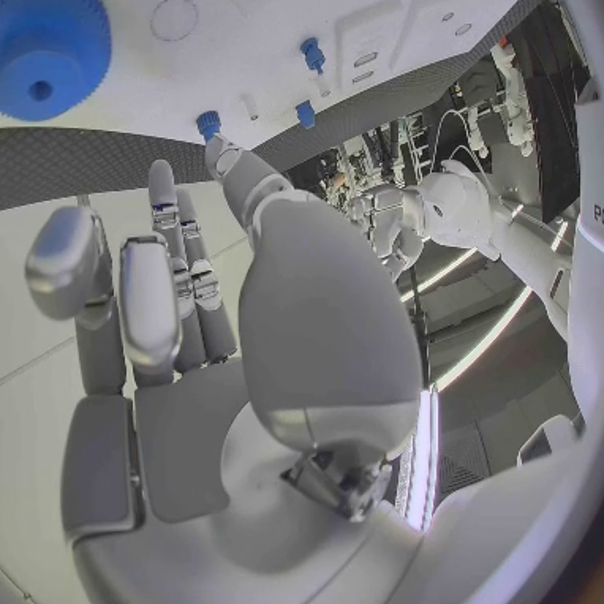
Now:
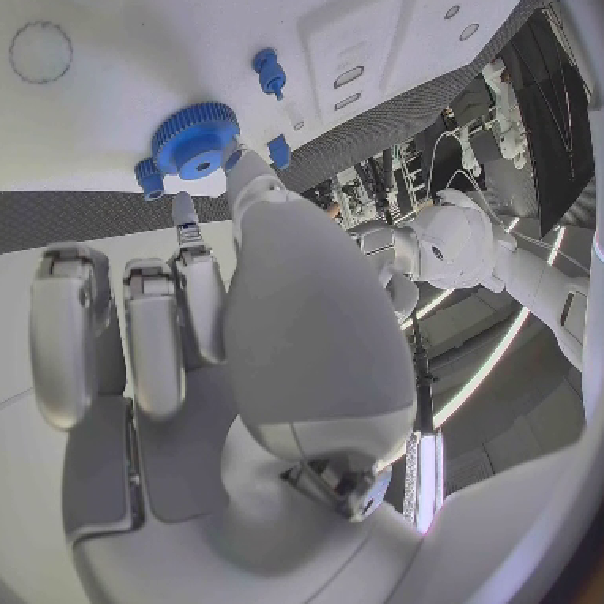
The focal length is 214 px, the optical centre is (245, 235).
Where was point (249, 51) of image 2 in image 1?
[300, 39]
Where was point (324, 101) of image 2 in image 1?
[345, 76]
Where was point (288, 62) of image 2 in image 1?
[325, 47]
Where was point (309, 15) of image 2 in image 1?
[343, 18]
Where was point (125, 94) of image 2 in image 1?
[213, 59]
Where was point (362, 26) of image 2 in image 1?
[379, 26]
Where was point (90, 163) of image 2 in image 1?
[165, 112]
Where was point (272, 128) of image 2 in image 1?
[302, 95]
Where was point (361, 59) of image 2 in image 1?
[376, 47]
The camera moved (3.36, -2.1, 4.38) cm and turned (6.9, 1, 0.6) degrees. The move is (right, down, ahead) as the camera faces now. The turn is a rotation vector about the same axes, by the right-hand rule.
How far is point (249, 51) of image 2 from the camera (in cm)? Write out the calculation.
Same point in image 1: (300, 39)
Lens distortion: too large to triangulate
Estimated depth ≈ 9.4 cm
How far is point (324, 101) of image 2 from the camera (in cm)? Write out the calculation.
Same point in image 1: (345, 76)
Lens distortion: too large to triangulate
Estimated depth ≈ 15.5 cm
